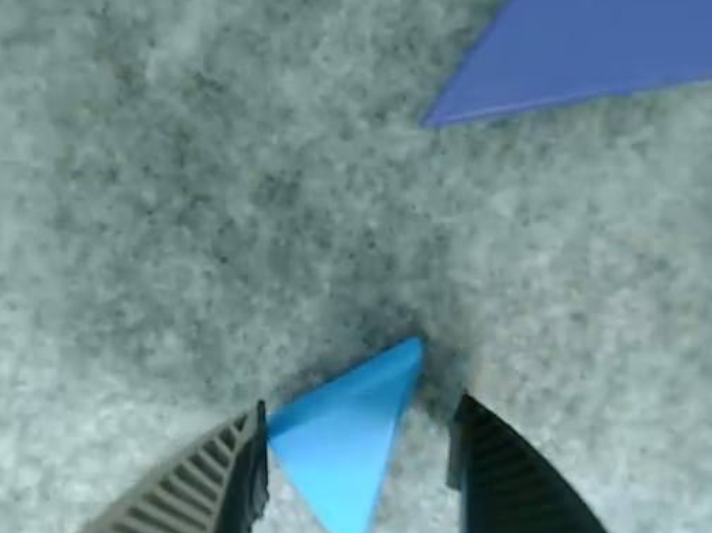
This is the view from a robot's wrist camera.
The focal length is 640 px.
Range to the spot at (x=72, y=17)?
About 101 mm.
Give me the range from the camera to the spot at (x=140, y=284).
About 118 mm.
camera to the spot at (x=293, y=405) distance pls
About 119 mm.
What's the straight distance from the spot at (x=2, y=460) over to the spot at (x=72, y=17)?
About 93 mm.
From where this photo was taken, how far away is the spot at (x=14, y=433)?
About 131 mm.
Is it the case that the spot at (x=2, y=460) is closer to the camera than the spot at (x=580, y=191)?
No.
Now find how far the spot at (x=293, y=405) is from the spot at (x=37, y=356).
About 52 mm.
